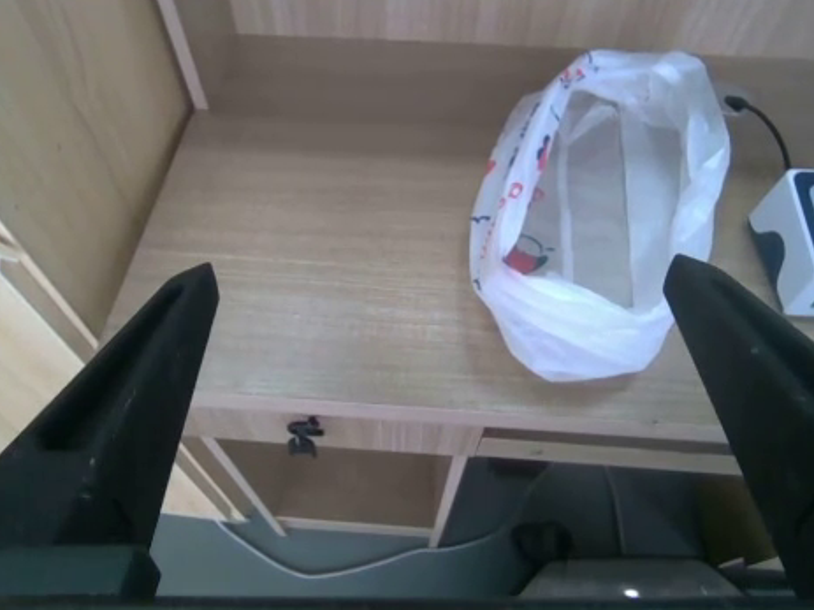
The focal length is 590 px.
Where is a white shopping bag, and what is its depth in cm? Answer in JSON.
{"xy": [595, 206], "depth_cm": 53.2}
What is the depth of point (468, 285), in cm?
48.8
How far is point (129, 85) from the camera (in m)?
0.503
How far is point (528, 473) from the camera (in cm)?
109.7
